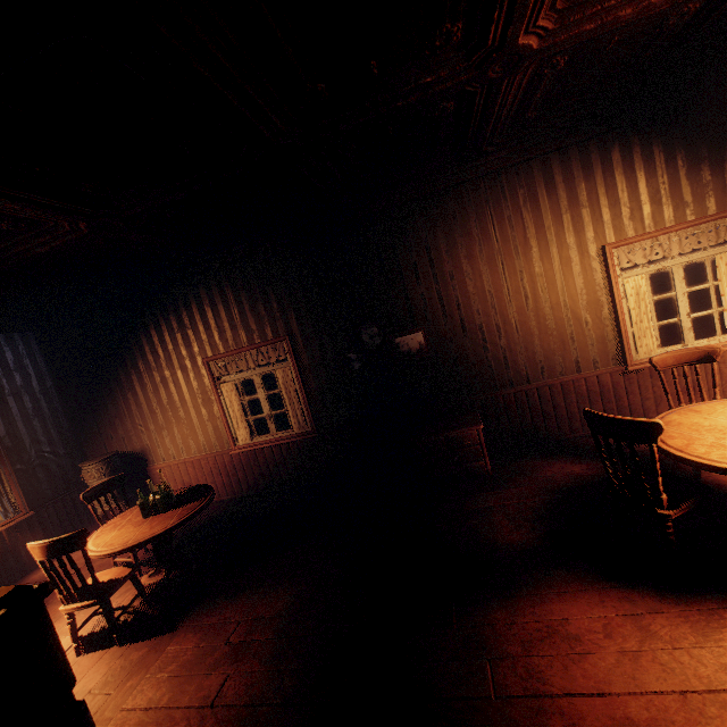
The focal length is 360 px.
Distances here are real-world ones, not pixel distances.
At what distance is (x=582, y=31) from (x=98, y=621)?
699 centimetres

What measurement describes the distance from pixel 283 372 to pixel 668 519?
15.6 ft

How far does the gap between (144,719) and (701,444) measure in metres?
4.58

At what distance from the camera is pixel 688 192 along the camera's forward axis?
14.4 ft

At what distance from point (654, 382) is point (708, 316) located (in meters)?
12.9

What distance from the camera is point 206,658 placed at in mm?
3053

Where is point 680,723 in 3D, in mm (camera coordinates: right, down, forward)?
(1599, 1811, 1831)

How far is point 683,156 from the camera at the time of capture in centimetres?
435

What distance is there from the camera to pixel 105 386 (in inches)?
255

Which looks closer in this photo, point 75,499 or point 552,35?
point 552,35

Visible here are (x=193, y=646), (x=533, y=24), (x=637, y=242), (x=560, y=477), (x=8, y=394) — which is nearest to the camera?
(x=533, y=24)

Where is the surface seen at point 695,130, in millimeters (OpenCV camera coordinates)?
(3917, -2752, 4285)

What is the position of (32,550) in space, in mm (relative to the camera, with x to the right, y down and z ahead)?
(-3060, 1727, 3359)

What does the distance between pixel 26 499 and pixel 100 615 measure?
312cm

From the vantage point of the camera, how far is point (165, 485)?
14.6 ft

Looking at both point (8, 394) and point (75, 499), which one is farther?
point (75, 499)

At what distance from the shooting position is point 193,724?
99.2 inches

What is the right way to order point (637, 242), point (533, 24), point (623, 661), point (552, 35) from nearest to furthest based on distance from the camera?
point (623, 661)
point (533, 24)
point (552, 35)
point (637, 242)

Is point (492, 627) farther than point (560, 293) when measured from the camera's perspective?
No

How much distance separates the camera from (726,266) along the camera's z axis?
4.41 meters

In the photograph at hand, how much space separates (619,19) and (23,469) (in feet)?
29.8

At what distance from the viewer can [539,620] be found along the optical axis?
2.57 metres

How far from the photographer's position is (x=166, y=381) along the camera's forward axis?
20.4 feet
